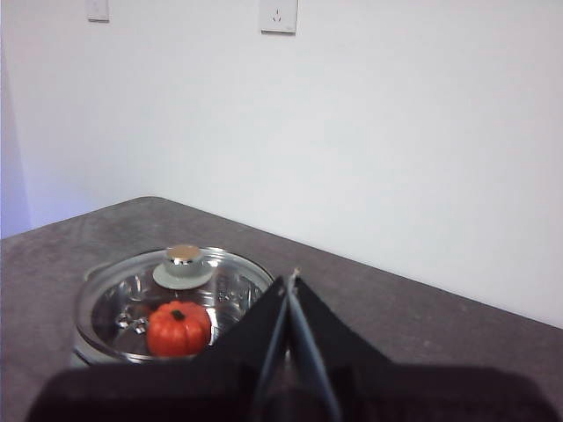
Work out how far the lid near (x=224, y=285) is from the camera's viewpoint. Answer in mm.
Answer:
Approx. 566 millimetres
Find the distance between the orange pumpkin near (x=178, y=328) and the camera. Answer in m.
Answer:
Approx. 0.477 metres
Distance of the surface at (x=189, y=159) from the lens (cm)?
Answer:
Approx. 105.6 centimetres
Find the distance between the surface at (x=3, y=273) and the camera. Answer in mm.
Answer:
Approx. 720 millimetres
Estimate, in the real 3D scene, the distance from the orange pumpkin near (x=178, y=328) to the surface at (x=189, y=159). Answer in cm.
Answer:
Approx. 65.5 centimetres
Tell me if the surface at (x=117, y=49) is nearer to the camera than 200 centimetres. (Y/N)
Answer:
Y
